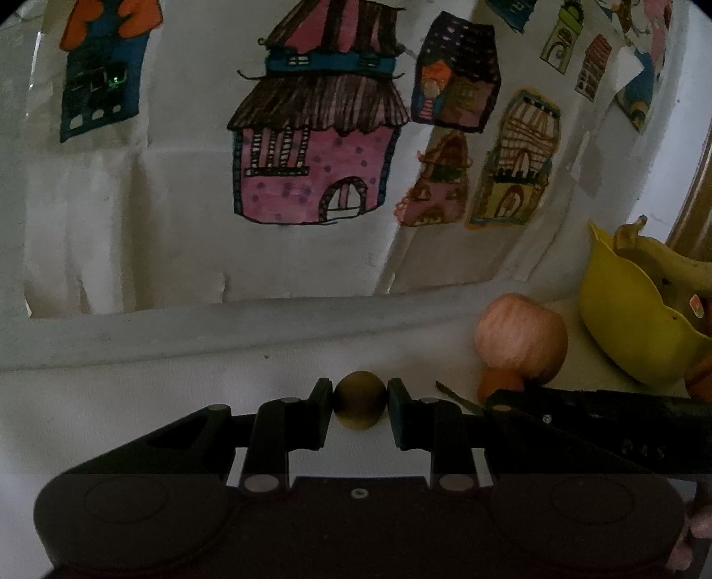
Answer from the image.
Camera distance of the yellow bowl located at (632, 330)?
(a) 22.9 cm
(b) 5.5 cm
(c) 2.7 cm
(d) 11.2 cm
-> a
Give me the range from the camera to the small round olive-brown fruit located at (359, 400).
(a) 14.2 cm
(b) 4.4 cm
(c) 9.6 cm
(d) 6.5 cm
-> a
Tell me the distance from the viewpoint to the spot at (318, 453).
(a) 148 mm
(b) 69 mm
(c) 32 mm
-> a
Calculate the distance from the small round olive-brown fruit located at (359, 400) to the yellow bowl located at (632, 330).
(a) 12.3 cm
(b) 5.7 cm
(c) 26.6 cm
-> c
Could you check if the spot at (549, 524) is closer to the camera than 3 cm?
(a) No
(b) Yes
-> a
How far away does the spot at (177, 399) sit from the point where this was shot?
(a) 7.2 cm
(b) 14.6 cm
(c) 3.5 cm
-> b
